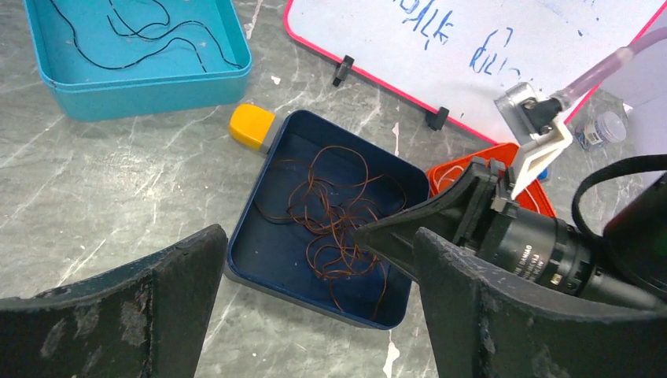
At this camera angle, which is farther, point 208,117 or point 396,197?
point 396,197

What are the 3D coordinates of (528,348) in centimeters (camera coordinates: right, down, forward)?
(3.6, 2.9, 6.2)

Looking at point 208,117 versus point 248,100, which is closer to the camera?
point 208,117

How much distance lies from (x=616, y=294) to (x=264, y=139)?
323 millimetres

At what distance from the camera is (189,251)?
0.360 feet

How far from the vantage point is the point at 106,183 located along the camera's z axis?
1.051 feet

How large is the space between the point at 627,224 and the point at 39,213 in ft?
1.429

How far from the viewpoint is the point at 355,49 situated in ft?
1.436

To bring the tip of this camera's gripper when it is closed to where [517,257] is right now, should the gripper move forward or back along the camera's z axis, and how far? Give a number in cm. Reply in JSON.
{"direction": "forward", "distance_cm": 7.3}

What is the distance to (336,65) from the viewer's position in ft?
1.557

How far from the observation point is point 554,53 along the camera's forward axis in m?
0.438

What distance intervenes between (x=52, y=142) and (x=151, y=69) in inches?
4.79

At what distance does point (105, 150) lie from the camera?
0.329 meters

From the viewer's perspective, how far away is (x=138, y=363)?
0.081 metres

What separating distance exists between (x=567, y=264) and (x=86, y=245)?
379 mm

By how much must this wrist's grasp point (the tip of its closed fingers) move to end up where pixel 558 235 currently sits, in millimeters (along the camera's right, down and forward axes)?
(154, 11, 72)

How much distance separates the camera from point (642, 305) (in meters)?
0.205

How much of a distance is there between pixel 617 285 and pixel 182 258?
0.810ft

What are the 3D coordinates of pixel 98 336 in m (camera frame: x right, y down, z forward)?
(-0.047, 0.029, 0.067)

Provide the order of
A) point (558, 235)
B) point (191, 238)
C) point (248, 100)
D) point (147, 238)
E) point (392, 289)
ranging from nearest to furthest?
point (191, 238), point (558, 235), point (147, 238), point (392, 289), point (248, 100)

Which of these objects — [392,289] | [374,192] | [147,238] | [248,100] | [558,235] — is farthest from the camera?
[374,192]

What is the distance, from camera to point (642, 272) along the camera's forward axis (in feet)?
0.614

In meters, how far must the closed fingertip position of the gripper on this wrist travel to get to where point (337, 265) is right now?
0.243

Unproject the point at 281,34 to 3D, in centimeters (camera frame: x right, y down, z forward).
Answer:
(-6.9, -21.1, 45.6)

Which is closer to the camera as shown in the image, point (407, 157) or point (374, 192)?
point (374, 192)

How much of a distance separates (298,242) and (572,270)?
24.8 cm

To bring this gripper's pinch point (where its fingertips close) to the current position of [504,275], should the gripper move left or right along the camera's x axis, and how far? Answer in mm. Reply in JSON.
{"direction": "right", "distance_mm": 53}
